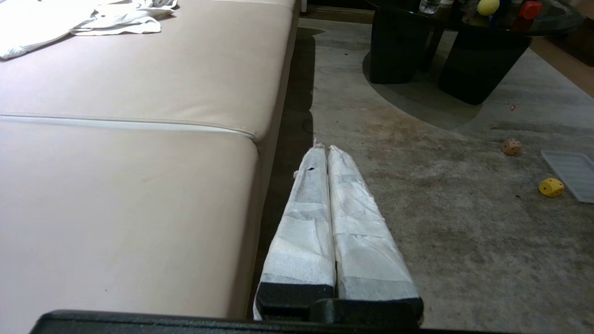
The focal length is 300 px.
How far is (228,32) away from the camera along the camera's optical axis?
796 millimetres

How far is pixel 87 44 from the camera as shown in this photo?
699mm

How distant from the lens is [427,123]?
1.331 metres

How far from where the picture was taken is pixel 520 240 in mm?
911

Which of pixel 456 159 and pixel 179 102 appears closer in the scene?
pixel 179 102

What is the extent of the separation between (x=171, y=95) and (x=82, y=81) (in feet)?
0.625

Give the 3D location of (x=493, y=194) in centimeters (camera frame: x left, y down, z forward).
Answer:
(-68.4, 8.4, 104.2)

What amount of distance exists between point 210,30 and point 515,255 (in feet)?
3.519

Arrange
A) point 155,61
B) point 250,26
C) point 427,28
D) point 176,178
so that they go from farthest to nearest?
1. point 427,28
2. point 250,26
3. point 155,61
4. point 176,178

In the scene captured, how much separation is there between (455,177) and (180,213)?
1.024 m

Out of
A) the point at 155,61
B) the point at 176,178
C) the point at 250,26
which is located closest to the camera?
the point at 176,178

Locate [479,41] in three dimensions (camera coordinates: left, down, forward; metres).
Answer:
(-0.799, -0.562, 1.311)

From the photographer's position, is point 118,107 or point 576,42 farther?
point 576,42

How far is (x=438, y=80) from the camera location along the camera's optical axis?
1619 millimetres

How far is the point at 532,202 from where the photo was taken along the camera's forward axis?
101.9 centimetres

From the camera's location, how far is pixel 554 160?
46.57 inches

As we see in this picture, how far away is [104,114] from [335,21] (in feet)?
6.664

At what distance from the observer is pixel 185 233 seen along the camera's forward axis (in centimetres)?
34.6

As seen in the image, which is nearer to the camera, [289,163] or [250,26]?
[250,26]

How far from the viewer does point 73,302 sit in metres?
0.285

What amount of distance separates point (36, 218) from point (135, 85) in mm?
328

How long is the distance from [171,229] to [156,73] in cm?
41.5

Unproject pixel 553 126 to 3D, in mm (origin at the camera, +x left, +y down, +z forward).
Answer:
(-1170, -199, 1362)
